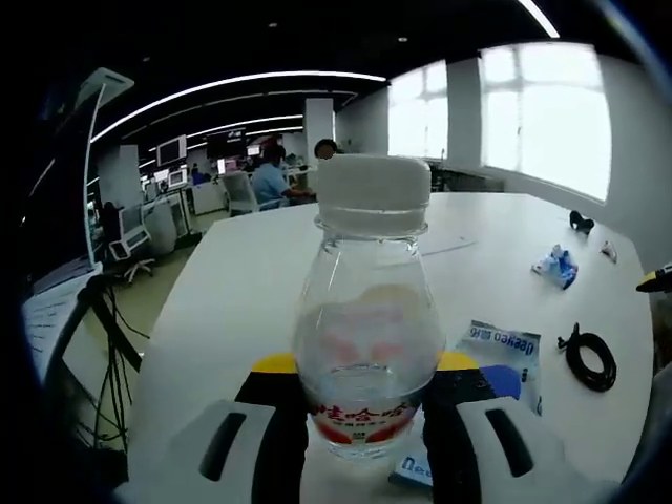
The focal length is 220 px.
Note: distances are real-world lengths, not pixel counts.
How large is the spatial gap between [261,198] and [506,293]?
6.812 feet

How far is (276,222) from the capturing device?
702 millimetres

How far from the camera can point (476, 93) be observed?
6.615 feet

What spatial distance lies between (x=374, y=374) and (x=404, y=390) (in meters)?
0.01

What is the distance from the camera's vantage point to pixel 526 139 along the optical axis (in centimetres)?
170.4

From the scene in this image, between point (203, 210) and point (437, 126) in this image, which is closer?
point (437, 126)

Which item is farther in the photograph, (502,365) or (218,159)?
(218,159)

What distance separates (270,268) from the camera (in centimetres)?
42.1

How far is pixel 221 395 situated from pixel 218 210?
16.169 feet

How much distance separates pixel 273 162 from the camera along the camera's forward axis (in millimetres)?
1938

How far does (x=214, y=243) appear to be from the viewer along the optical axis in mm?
564

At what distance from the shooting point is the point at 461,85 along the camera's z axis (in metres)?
2.15

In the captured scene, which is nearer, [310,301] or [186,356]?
[310,301]

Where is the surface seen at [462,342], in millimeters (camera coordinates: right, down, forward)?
(124, 99, 230)

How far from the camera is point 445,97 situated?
2.56 m

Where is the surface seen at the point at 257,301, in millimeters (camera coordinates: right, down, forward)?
(-159, 68, 325)

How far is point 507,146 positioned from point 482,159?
16.57 inches
